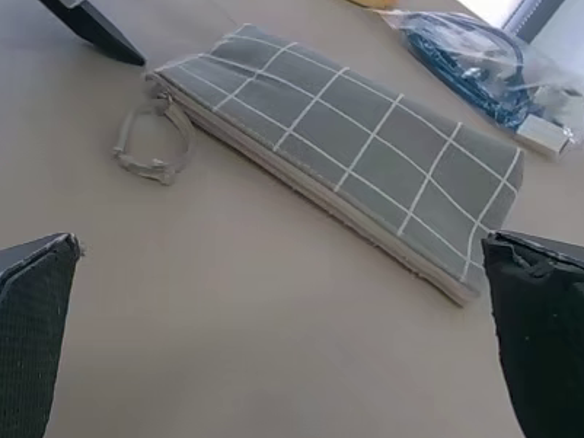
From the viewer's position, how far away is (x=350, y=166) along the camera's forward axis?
330mm

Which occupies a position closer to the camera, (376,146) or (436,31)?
(376,146)

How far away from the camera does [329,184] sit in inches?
12.34

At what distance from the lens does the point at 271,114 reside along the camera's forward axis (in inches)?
13.04

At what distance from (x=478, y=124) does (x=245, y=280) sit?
0.31 m

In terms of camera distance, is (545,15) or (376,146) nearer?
(376,146)

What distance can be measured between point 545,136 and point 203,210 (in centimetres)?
34.6

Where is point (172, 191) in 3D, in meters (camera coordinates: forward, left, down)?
(0.275, 0.058, -0.013)

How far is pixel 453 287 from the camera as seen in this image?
1.015 ft

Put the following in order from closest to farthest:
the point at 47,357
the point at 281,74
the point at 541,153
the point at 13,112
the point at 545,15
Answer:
1. the point at 47,357
2. the point at 13,112
3. the point at 281,74
4. the point at 541,153
5. the point at 545,15

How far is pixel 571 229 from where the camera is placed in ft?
1.40

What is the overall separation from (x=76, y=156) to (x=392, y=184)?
0.18 meters

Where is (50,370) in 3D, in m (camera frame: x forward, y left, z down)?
(0.085, 0.037, 0.023)

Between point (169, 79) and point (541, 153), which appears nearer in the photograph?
point (169, 79)

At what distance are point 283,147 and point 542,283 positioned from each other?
23.8 cm

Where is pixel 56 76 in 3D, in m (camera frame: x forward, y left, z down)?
(0.295, 0.127, -0.077)

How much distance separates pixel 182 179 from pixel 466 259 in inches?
6.30

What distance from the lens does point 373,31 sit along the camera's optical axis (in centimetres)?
54.4

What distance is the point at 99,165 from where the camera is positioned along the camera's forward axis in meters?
0.27

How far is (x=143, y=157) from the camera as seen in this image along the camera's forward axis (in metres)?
0.28

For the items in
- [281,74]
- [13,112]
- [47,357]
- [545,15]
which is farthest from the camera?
[545,15]

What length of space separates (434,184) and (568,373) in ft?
0.93

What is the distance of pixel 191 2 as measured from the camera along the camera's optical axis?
1.379 ft
